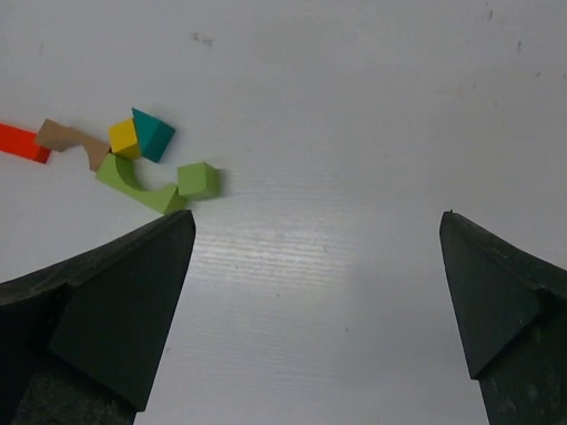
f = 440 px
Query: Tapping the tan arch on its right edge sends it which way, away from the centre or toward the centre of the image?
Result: away from the centre
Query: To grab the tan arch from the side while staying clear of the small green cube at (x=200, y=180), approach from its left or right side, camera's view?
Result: left
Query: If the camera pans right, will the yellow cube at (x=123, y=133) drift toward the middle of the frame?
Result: no
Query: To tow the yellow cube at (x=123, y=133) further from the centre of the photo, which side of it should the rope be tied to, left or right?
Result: left
